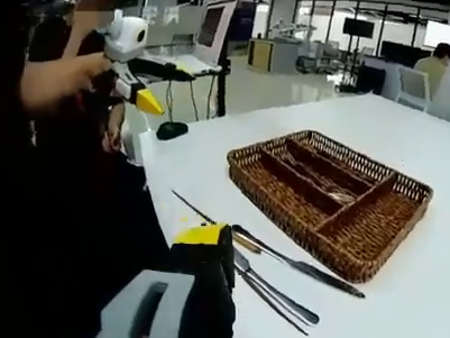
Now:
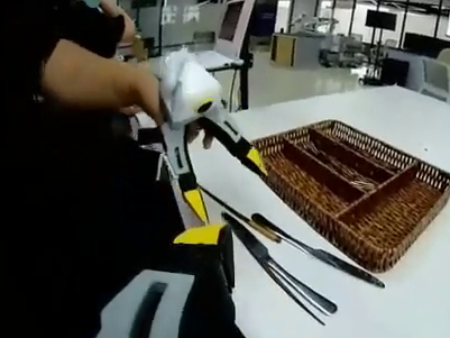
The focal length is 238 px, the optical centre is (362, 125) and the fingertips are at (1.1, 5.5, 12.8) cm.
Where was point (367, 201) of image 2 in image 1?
[346, 213]
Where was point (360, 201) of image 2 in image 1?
[339, 213]
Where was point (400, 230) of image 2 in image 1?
[378, 242]
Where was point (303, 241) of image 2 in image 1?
[283, 253]
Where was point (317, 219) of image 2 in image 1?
[295, 231]
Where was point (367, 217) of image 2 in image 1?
[346, 229]
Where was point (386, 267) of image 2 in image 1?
[366, 279]
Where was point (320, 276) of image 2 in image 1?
[301, 288]
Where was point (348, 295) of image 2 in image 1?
[329, 306]
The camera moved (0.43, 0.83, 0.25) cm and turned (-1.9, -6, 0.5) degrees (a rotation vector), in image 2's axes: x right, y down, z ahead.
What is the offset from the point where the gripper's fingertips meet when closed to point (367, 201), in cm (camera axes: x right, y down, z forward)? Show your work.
In image 1: (346, 213)
Lens distortion: small
Corrected for the turn = (346, 213) rotated by (1.9, 6, -0.5) degrees = (372, 204)
Shift in x = 372 - 367 = 5 px, too small to triangulate
Estimated depth: about 36.8 cm
Right of the camera: about 0.9 cm
Down from the camera: about 12.3 cm
Offset = (right, down, depth) - fingertips = (0.9, 12.3, 36.8) - (1.1, 5.5, 12.8) = (-0.2, 6.8, 24.0) cm
Between the fingers? no
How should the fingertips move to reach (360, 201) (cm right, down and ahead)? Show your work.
In image 1: (339, 213)
Lens distortion: small
Corrected for the turn = (339, 213) rotated by (1.9, 6, -0.5) degrees = (365, 204)
Shift in x = 365 - 360 = 5 px, too small to triangulate
Estimated depth: about 35.2 cm
Right of the camera: about -0.2 cm
Down from the camera: about 11.7 cm
Offset = (right, down, depth) - fingertips = (-0.2, 11.7, 35.2) - (1.1, 5.5, 12.8) = (-1.3, 6.2, 22.4) cm
Between the fingers? no
